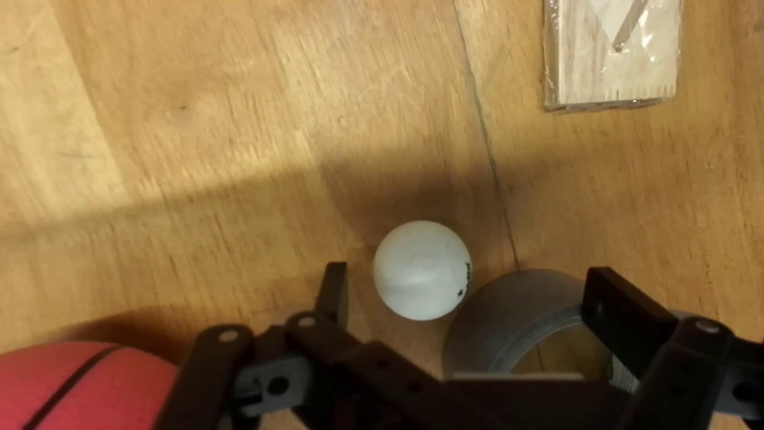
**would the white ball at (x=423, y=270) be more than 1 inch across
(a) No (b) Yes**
(b)

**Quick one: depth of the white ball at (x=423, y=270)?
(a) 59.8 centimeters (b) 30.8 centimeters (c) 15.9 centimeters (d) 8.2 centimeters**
(c)

